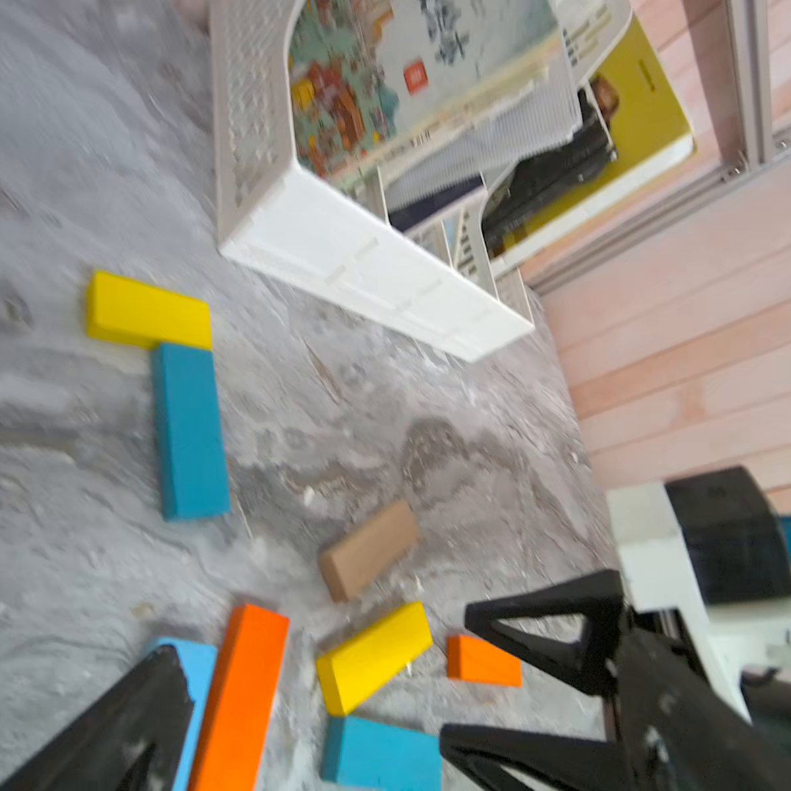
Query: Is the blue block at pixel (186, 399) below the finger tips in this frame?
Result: No
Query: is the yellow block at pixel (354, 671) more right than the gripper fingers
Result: No
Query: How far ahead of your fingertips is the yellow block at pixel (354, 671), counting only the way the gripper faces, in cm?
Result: 10.6 cm
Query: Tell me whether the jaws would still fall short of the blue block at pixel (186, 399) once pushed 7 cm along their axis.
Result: Yes
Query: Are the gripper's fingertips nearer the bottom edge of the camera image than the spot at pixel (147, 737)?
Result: No
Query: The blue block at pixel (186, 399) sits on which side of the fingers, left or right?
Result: Left
